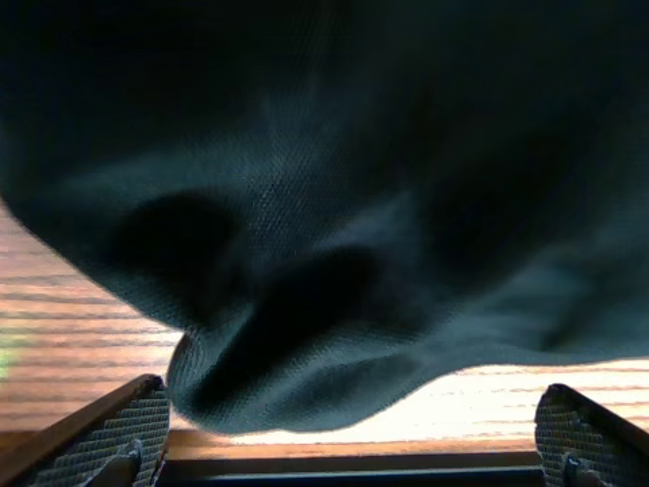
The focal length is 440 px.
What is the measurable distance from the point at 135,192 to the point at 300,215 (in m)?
0.031

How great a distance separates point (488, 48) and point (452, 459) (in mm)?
146

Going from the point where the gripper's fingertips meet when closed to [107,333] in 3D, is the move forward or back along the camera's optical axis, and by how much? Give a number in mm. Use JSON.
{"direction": "forward", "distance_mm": 18}

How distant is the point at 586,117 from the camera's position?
0.079 m

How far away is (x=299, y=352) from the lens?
9.5cm

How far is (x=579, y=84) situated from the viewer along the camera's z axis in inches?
2.98

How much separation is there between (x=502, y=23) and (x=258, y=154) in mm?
47

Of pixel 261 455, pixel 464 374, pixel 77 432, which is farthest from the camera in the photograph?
pixel 261 455

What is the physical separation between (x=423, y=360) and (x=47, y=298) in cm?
9.2

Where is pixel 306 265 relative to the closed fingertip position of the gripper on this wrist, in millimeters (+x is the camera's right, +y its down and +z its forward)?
(-10, -29, 1)

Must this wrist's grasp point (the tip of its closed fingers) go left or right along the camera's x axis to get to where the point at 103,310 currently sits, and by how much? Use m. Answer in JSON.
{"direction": "left", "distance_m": 0.058}

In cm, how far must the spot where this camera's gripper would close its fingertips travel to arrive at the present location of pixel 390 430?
6.3

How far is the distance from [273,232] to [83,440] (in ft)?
0.156

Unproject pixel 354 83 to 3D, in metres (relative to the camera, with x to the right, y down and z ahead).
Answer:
(0.005, -0.028, 0.076)

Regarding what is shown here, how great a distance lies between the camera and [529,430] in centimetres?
15.1

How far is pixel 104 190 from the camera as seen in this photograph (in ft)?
0.277

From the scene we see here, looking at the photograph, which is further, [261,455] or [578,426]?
[261,455]

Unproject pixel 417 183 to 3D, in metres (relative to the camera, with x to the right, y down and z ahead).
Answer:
(0.019, -0.012, 0.087)

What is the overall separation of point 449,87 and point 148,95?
0.051 metres

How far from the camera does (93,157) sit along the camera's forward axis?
0.080 m

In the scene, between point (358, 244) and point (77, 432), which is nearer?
point (77, 432)

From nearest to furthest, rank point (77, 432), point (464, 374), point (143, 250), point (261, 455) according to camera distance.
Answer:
point (77, 432) → point (143, 250) → point (464, 374) → point (261, 455)

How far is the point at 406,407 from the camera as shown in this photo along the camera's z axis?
139 millimetres

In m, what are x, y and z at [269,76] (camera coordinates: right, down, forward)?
(-0.009, -0.028, 0.074)

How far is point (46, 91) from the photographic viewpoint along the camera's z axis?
74mm

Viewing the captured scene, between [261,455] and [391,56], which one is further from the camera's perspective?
[261,455]

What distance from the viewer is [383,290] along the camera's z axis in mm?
96
